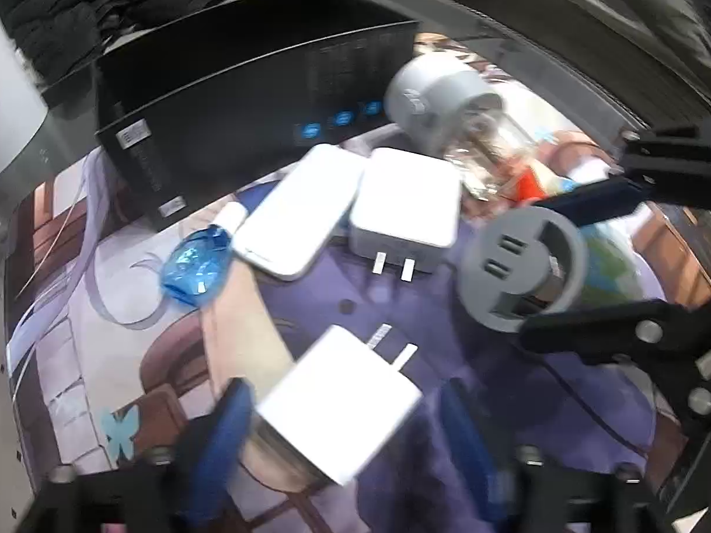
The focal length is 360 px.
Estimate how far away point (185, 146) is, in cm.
14.4
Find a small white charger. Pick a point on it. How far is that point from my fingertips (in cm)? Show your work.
Where the fingertips would meet: pixel (344, 383), depth ≈ 13.1 cm
Small white charger: pixel (407, 203), depth ≈ 15.3 cm
Forward = object depth - fingertip depth = 15.3 - 13.1 = 2.2 cm
Right of the fingertips ≈ 2.8 cm
Down from the fingertips ≈ -7.3 cm
Distance = √(forward² + right² + down²) = √(2.2² + 2.8² + (-7.3)²) = 8.1 cm
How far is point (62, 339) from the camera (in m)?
0.145
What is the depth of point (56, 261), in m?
0.167
